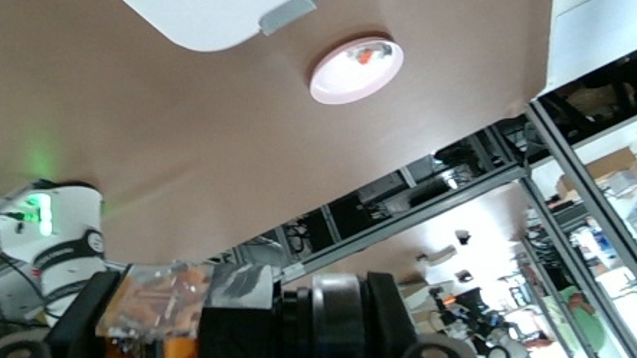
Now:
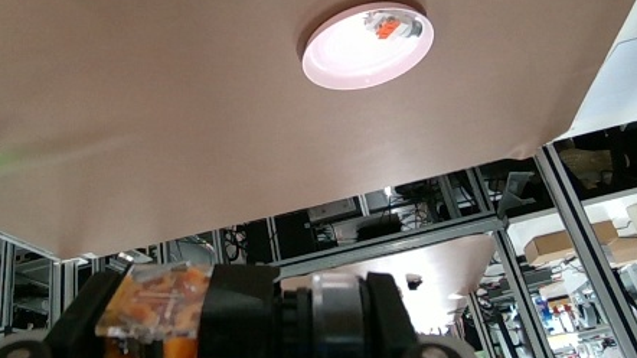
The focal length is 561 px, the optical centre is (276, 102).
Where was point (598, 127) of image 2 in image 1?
[573, 77]
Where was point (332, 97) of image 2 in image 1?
[341, 109]
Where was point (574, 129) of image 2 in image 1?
[552, 83]
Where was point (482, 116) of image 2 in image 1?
[466, 93]
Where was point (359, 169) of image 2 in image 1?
[381, 154]
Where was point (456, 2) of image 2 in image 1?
[412, 25]
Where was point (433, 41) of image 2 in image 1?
[403, 54]
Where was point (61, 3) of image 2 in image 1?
[139, 95]
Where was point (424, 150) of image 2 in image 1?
[429, 128]
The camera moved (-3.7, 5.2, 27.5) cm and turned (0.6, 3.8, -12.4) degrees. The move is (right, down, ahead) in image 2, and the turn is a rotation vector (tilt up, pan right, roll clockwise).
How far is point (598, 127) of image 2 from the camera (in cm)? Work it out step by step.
Same point in image 1: (573, 77)
Lens distortion: small
With the camera's turn undone = (573, 77) rotated by (-0.6, -3.8, 12.4) degrees = (525, 142)
Parallax in x = 525 − 598 = -73 px
Pixels from centre = 525 − 276 = 249 px
Depth = (focal length × move right − pixels from centre × move ahead) ÷ parallax = (561 × (-3.7) − 249 × 27.5) ÷ (-73) = (-2075.7 − 6847.5) ÷ (-73) = -8923.2 ÷ (-73) = 122.2 cm
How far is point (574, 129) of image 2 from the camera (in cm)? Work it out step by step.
Same point in image 1: (552, 83)
Lens distortion: small
With the camera's turn undone = (552, 83) rotated by (-0.6, -3.8, 12.4) degrees = (505, 143)
Parallax in x = 505 − 574 = -69 px
Pixels from centre = 505 − 276 = 229 px
Depth = (focal length × move right − pixels from centre × move ahead) ÷ parallax = (561 × (-3.7) − 229 × 27.5) ÷ (-69) = (-2075.7 − 6297.5) ÷ (-69) = -8373.2 ÷ (-69) = 121.4 cm
